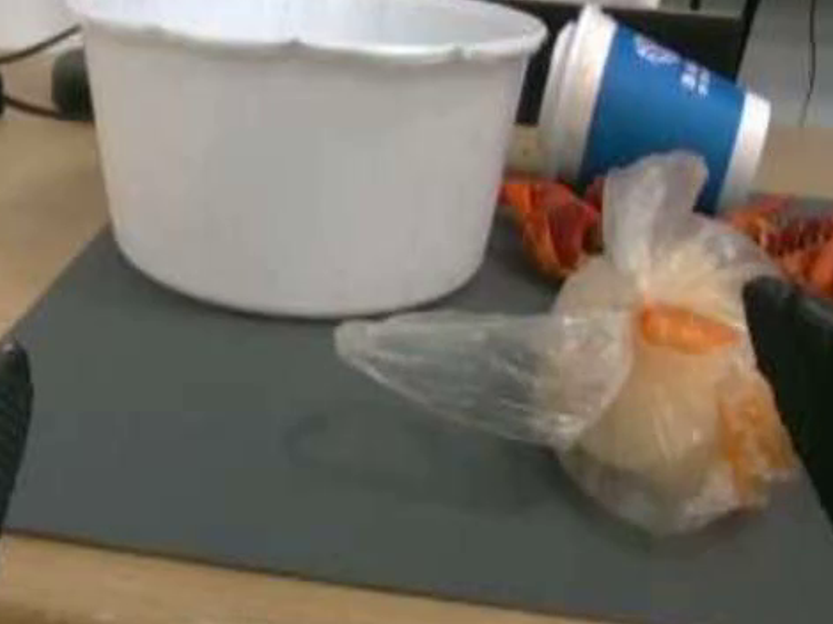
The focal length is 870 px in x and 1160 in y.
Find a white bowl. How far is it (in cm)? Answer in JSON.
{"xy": [302, 133], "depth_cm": 33.5}
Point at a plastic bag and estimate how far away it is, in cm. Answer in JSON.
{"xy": [638, 382], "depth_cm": 25.3}
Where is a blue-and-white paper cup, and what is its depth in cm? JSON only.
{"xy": [626, 98], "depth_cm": 50.9}
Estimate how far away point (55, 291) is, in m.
0.389
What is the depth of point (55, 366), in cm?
33.1
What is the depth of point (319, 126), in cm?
33.4
